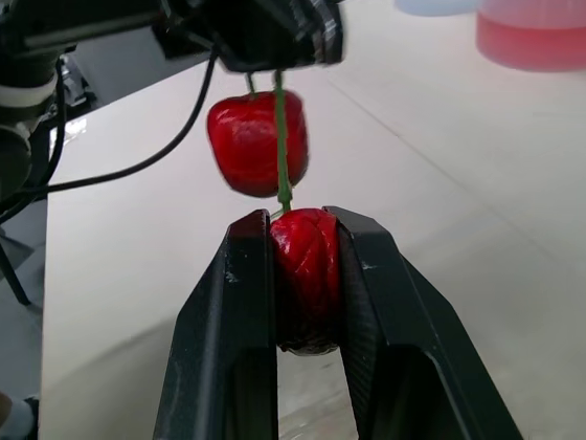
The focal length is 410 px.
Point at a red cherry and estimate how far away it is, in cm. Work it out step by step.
Location: (308, 303)
Opposite edges: (302, 210), (311, 354)
Apparent span = sqrt((311 - 302)^2 + (354 - 210)^2) = 144 px
Actual span ≈ 2.8 cm
Depth = focal length * actual span / apparent span = 410 * 2.8 / 144 = 8.0 cm
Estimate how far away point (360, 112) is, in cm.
48.1
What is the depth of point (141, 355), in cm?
32.6
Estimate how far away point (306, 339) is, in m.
0.07
